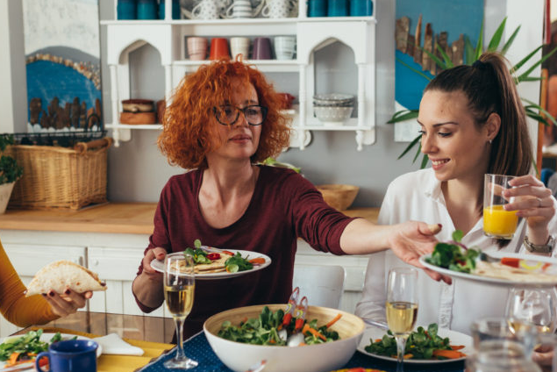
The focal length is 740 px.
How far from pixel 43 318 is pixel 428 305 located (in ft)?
3.58

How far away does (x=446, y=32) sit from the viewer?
351cm

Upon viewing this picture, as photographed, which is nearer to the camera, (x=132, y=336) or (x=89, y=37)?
(x=132, y=336)

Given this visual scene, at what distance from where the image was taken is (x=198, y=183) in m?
2.38

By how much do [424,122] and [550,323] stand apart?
0.87m

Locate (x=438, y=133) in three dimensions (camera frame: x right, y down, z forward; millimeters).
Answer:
(458, -149, 2123)

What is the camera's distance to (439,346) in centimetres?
160

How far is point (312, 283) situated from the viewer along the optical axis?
2.25 m

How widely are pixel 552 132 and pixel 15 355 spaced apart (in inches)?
313

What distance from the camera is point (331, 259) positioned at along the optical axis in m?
3.21

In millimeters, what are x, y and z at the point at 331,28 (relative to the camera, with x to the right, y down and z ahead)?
(245, -729, 3464)

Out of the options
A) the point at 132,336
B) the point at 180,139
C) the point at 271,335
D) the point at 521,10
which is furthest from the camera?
the point at 521,10

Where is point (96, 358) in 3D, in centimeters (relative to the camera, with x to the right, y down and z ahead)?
(-38, 36, 153)

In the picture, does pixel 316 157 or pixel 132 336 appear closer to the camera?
pixel 132 336

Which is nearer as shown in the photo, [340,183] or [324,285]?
[324,285]

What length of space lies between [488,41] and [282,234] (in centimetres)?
175

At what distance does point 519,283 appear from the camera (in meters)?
1.23

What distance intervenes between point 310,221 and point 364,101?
1545mm

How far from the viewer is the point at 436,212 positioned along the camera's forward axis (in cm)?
223

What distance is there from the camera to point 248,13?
142 inches

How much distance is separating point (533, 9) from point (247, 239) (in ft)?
6.49

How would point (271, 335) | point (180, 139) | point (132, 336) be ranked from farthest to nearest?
point (180, 139) > point (132, 336) > point (271, 335)

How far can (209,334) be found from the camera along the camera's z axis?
151 centimetres
